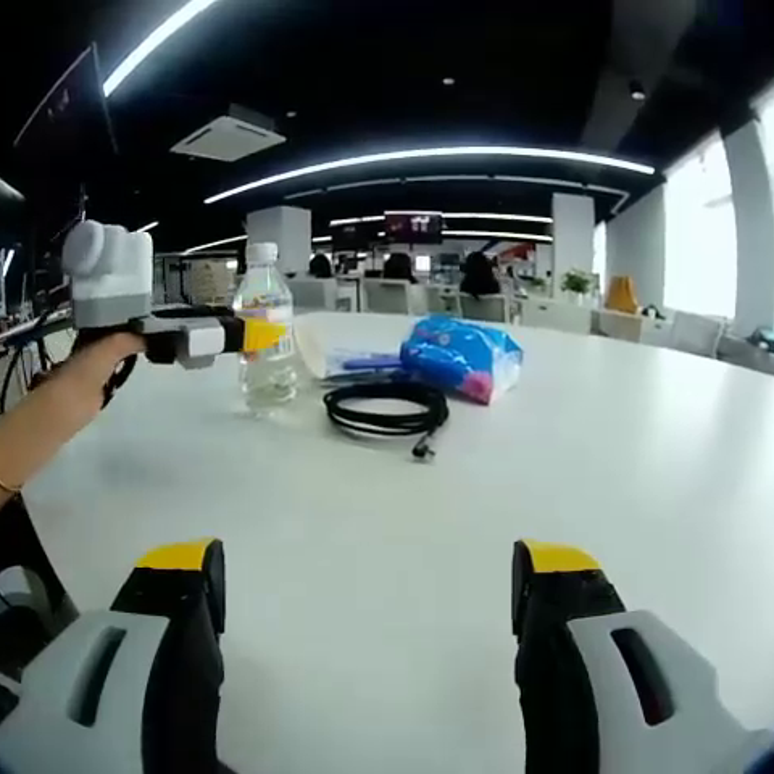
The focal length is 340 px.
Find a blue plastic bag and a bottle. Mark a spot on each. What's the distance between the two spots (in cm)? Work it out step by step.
Blue plastic bag: pixel (450, 353), depth ≈ 41.2 cm
Bottle: pixel (263, 297), depth ≈ 30.0 cm
Difference in the image plane ≈ 20.4 cm
Depth difference = 41.2 - 30.0 = 11.2 cm
Distance = sqrt(difference in the image plane^2 + depth difference^2) = sqrt(20.4^2 + 11.2^2) = 23.3 cm
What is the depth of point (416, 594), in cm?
15.1
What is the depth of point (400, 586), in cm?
15.6
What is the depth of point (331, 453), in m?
0.291
